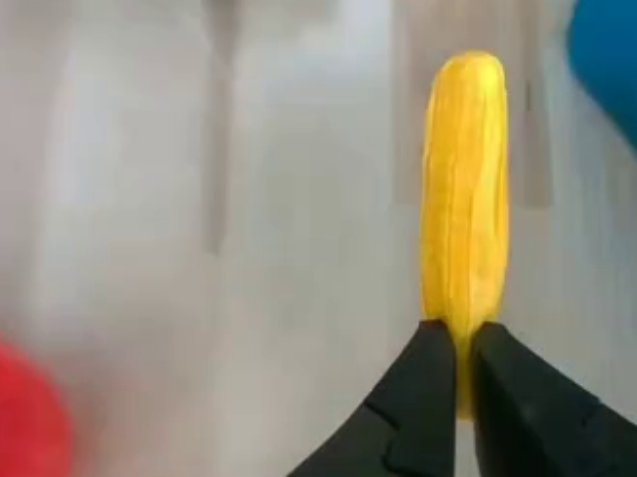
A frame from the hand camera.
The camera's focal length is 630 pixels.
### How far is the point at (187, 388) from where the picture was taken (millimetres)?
162 mm

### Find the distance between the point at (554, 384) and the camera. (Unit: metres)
0.077 m

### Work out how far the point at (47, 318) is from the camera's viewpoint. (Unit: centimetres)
17.0 cm

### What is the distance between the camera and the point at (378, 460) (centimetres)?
6.2 cm

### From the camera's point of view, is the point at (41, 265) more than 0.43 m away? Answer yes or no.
no

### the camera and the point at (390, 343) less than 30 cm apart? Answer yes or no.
yes

